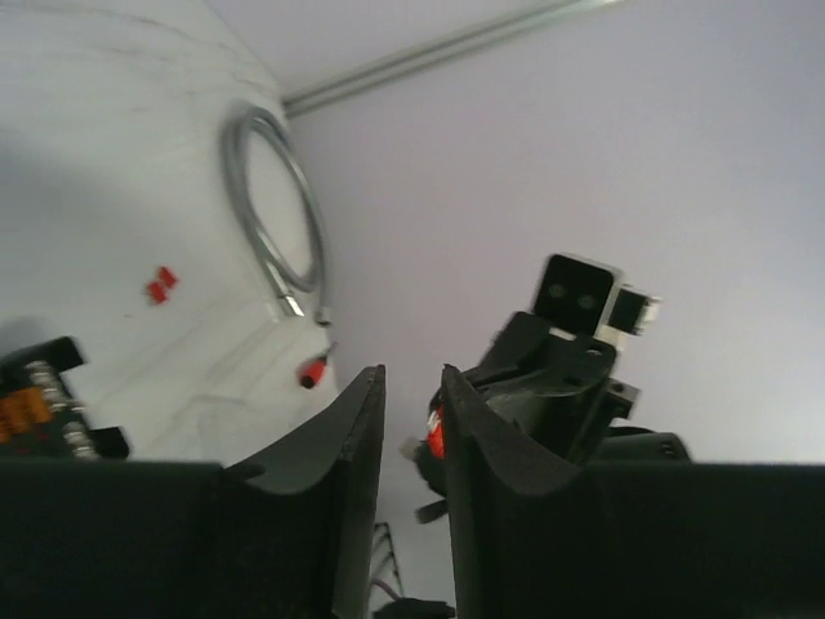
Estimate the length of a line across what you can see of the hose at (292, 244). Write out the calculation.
True span ≈ 30.1 cm
Edge pixels: (237, 117), (327, 326)
Span in pixels = √((327 − 237)² + (326 − 117)²) = 228 px
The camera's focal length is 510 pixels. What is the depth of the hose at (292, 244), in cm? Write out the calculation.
Depth = focal length × true span / span in pixels = 510 × 30.1 / 228 = 67.3 cm
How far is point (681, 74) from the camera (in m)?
0.735
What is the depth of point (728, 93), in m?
0.722
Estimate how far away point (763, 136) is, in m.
0.712
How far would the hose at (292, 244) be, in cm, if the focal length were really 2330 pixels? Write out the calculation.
Depth = focal length × true span / span in pixels = 2330 × 30.1 / 228 = 307.6 cm
